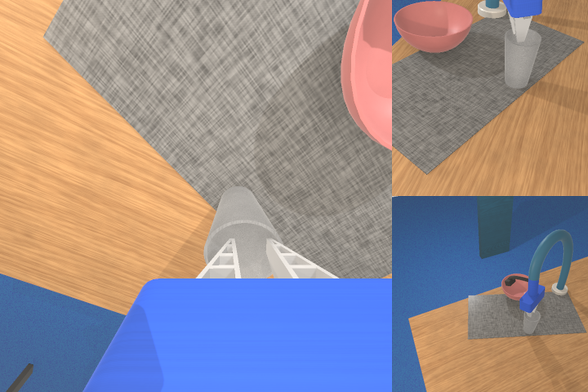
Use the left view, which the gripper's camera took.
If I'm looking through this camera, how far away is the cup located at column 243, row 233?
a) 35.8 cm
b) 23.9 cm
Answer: b
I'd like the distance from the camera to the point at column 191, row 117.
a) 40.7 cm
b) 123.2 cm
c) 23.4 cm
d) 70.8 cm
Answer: c
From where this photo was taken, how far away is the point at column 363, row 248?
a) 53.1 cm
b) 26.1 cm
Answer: b
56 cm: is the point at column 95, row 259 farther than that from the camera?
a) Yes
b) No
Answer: b
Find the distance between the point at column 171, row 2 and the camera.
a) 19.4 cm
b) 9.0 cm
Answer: a
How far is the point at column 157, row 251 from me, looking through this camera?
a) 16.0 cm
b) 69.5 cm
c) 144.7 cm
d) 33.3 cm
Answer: d
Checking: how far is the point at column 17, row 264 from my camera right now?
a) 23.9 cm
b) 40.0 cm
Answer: b
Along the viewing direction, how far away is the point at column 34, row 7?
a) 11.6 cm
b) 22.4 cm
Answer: b
